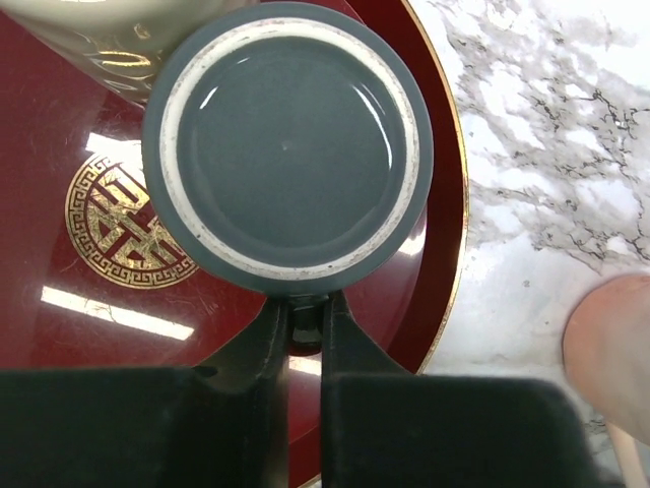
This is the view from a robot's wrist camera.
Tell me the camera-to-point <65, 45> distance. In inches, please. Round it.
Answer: 5 in
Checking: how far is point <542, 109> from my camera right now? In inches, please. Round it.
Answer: 8 in
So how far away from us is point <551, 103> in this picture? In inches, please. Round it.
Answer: 8 in
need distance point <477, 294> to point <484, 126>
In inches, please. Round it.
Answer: 4 in
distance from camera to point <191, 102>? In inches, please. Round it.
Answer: 4 in
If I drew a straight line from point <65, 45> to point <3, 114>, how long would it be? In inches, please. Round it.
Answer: 3 in
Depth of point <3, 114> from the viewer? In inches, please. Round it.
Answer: 7 in
